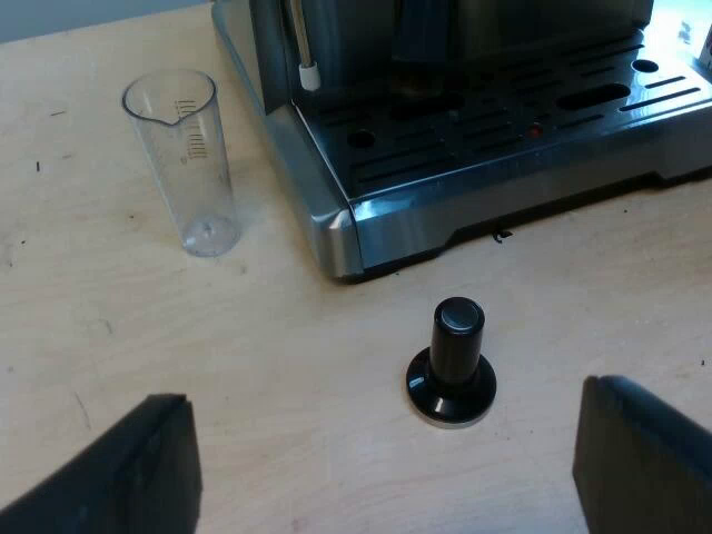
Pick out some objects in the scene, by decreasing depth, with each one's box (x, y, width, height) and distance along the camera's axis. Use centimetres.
silver espresso machine: [214, 0, 498, 279], 44.3 cm
clear plastic measuring cup: [122, 70, 116, 187], 40.5 cm
black coffee tamper: [406, 297, 90, 131], 35.3 cm

